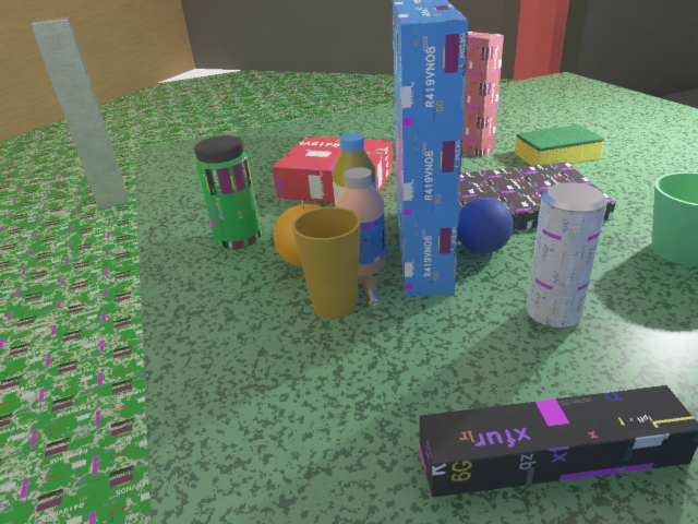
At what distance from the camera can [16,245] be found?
7.128ft

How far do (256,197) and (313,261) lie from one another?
34.5 centimetres

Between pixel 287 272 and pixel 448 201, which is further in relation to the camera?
pixel 287 272

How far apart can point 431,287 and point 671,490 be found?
274 mm

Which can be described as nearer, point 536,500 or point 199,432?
point 536,500

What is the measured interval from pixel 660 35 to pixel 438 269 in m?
2.28

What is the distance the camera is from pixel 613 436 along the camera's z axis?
0.35 metres

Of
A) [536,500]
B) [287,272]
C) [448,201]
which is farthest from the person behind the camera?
[287,272]

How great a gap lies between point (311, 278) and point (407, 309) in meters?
0.11

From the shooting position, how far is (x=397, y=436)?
41.2cm

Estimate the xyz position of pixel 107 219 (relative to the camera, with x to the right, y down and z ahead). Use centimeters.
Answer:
(-107.9, -18.8, 231.4)

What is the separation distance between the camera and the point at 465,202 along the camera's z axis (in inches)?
27.22

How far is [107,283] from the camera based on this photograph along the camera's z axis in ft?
6.15

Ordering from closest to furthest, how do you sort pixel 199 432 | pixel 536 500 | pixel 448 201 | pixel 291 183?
pixel 536 500, pixel 199 432, pixel 448 201, pixel 291 183

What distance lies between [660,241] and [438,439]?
394mm

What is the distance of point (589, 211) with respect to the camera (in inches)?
17.00

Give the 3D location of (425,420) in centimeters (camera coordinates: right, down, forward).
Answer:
(5.6, 11.5, 37.7)

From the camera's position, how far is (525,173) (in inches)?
29.80

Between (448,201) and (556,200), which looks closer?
(556,200)

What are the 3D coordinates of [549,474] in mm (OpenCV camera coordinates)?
(141, 149, 364)

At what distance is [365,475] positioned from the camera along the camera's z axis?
38.5 cm

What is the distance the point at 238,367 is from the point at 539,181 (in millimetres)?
491

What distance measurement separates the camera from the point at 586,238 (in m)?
0.45
